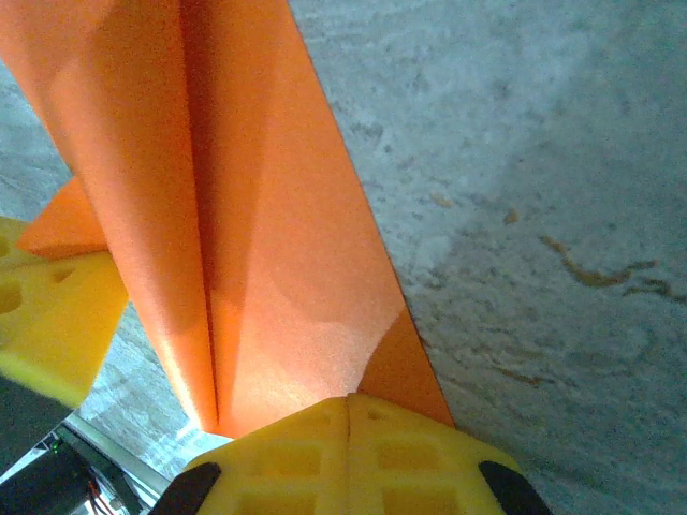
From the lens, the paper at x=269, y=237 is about 8 cm away.
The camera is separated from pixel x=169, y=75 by 6 cm.
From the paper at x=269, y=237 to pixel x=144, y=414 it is 17 cm.
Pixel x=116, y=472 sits 35 cm from the camera.
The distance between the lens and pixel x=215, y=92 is 7 cm.
